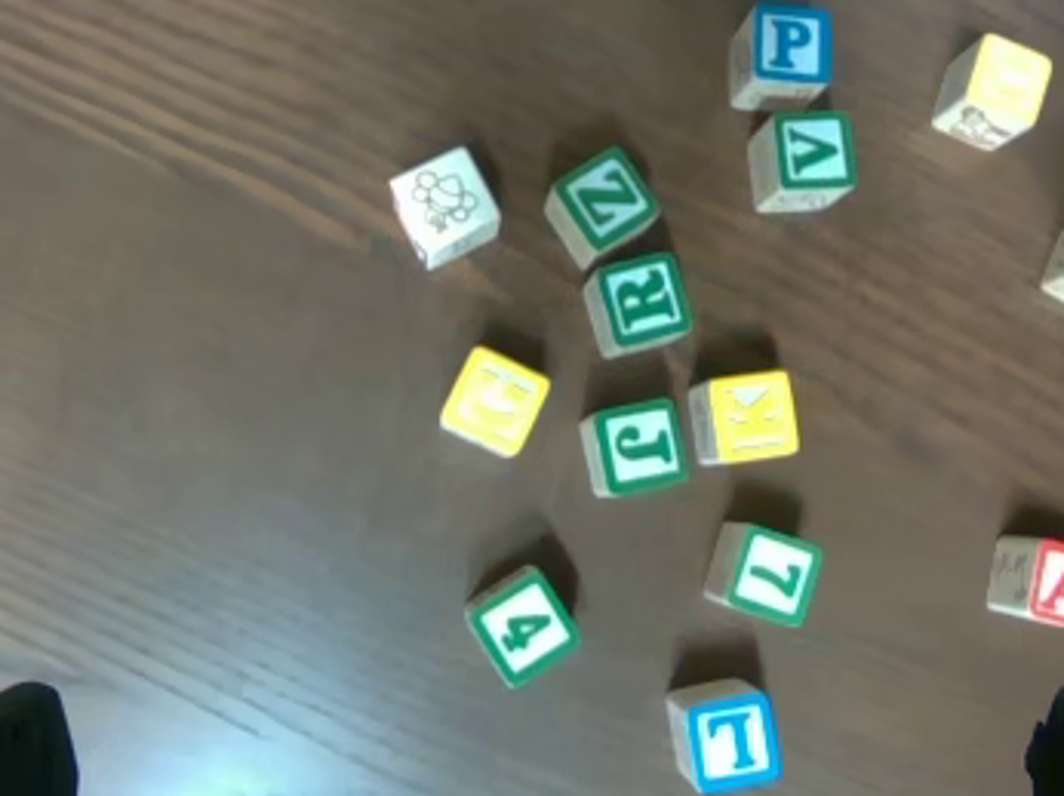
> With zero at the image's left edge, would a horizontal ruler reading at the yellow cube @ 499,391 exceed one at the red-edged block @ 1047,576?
no
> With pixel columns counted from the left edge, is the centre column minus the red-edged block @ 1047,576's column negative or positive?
negative
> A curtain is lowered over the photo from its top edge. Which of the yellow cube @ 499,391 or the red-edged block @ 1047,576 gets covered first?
the yellow cube
